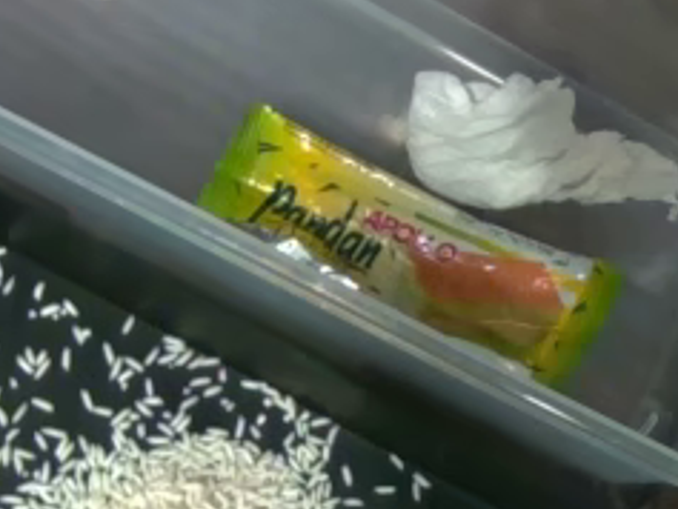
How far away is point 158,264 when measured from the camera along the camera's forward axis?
0.998 ft

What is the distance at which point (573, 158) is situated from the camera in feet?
1.021

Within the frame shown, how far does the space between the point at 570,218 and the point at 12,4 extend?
20.0cm

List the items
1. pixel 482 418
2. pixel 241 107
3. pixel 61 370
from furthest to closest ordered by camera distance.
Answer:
pixel 241 107 → pixel 61 370 → pixel 482 418

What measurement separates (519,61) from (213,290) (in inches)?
5.43

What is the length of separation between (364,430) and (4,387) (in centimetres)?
11.1

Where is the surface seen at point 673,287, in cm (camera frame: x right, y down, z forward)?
(12.0, 1.1, 32.1)

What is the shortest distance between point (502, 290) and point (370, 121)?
8.0 centimetres

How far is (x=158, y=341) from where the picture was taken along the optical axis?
0.316 metres

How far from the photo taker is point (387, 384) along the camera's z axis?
0.297 meters

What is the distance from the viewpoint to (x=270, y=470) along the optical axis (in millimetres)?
304

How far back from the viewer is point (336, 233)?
1.037 ft

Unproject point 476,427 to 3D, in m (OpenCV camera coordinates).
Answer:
(0.044, 0.056, 0.295)

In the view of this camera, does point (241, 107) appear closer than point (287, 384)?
No

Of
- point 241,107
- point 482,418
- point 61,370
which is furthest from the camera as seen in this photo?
point 241,107

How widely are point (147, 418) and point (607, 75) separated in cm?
18.9

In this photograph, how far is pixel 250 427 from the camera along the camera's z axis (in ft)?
1.011

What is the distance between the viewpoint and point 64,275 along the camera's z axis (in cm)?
32.1

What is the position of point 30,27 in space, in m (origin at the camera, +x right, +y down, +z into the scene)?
(-0.099, -0.074, 0.348)

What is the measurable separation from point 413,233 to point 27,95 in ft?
0.442

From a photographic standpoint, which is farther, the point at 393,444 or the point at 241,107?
the point at 241,107

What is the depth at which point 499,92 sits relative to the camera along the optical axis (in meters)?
0.296

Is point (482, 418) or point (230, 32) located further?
point (230, 32)
